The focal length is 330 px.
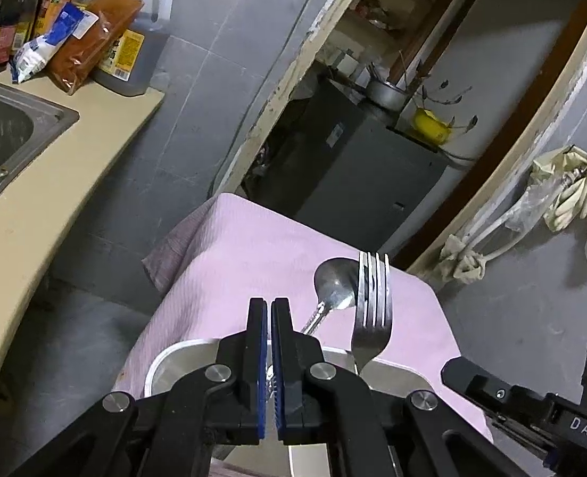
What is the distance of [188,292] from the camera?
0.319 meters

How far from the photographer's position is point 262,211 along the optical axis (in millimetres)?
476

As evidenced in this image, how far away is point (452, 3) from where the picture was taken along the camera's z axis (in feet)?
4.727

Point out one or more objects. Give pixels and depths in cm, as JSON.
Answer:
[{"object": "pink cloth", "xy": [240, 247], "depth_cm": 39.0}, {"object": "spoon", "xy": [333, 279], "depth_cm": 19.8}, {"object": "fork", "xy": [372, 305], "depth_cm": 18.5}, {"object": "white utensil holder", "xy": [166, 367], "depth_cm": 12.3}]

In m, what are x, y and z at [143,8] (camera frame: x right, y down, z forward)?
(-0.249, -0.395, 0.417)

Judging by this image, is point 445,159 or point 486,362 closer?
point 486,362

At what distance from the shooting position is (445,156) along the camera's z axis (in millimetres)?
1274

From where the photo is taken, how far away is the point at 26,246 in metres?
0.218

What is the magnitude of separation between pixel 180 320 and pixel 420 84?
6.148 ft

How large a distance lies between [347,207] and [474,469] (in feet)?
4.227

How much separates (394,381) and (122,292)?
0.988 m

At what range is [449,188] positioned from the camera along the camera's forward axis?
1266 millimetres

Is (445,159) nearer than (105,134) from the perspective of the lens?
No

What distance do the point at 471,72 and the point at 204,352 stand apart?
5.609 feet

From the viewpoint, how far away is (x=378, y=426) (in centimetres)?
6.1

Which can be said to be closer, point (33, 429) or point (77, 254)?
point (33, 429)

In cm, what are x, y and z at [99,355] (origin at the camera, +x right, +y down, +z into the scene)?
(-58.8, 37.1, 83.6)

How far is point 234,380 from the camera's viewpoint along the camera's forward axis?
78mm
